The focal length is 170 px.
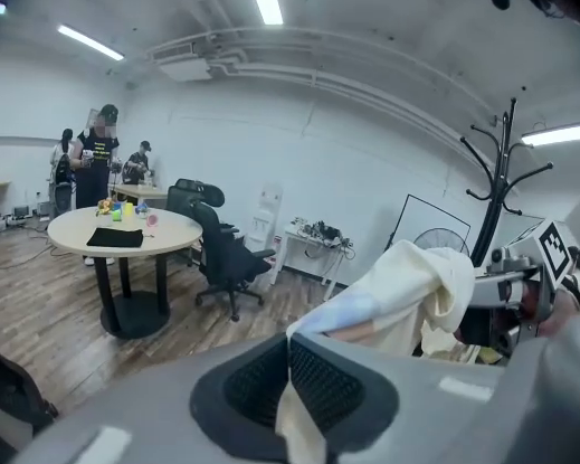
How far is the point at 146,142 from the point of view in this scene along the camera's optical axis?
7.513ft

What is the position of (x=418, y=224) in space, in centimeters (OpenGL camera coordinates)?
(177.7, 14.4, -202.8)

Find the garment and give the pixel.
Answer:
(396, 297)

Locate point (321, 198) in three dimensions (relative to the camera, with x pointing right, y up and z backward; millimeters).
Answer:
(458, 497, -2451)

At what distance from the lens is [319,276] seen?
8.634 feet

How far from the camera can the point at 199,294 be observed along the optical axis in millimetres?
1327

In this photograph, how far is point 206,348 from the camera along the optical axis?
92.0 centimetres

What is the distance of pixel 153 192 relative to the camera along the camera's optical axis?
1968 mm

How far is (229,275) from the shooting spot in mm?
1219

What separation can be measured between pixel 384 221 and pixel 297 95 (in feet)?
7.70

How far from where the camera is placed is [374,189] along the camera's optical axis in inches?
92.04

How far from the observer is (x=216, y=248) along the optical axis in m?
1.13

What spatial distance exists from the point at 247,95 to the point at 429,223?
334.9cm

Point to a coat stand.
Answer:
(504,173)

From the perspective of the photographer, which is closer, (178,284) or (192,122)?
(178,284)

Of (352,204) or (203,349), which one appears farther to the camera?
(352,204)

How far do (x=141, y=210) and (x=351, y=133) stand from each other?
2.67 meters

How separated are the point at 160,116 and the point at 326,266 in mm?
4229

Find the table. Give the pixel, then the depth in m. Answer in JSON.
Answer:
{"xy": [167, 235], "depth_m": 0.797}

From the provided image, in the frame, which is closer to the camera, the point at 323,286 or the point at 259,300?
the point at 259,300
